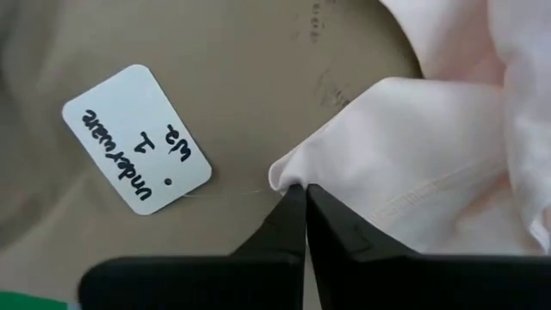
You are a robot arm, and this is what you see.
how long the white tag in real life
~5.2 cm
Tell me how wide the white tag is.
~3.5 cm
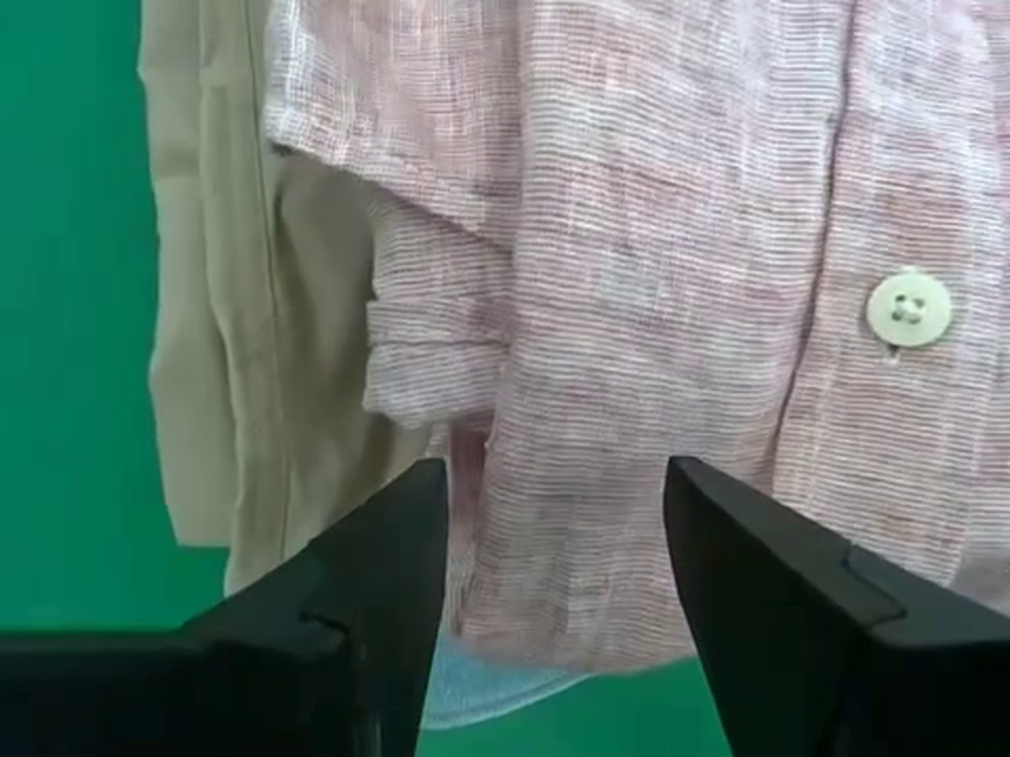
Tell me how wide the white button is.
~1.5 cm
